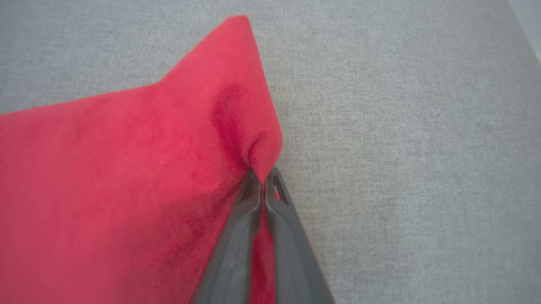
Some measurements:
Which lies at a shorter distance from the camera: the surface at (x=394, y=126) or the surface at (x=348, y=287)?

The surface at (x=348, y=287), I think.

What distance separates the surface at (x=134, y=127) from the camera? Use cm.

13.0 centimeters or so.

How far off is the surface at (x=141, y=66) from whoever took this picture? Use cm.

That's 13.9 centimeters.

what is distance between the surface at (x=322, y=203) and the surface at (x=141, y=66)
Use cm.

Approximately 15.0 centimeters.

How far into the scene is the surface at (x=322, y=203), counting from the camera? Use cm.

Looks like 12.8 centimeters.

